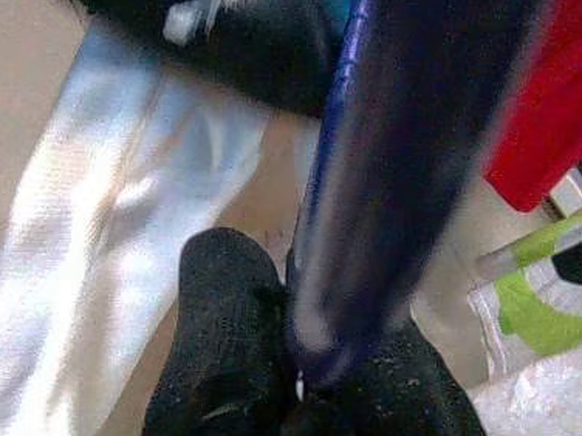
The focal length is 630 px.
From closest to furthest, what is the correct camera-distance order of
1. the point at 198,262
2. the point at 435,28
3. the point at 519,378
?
the point at 435,28
the point at 198,262
the point at 519,378

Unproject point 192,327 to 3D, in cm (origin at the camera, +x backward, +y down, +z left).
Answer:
(-7.3, 1.3, 1.2)

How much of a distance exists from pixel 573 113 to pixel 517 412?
369 millimetres

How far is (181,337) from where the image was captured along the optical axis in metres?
0.073

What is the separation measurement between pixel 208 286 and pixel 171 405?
0.75 inches

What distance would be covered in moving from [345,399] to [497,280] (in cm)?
83.2

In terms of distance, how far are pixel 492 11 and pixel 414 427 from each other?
40 mm

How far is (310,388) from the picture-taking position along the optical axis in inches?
2.73

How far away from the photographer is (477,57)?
2.35 inches

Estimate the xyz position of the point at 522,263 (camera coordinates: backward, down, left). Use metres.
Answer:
(-0.824, 0.059, -0.295)

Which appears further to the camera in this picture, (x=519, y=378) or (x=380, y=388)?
(x=519, y=378)

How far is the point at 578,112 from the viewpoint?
21.61 inches

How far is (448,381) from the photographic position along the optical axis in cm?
6.9

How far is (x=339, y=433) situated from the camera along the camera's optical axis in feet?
0.208

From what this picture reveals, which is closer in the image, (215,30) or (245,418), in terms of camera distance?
(245,418)

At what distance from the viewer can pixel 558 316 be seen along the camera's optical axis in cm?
75.3

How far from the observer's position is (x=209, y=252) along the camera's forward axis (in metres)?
0.088
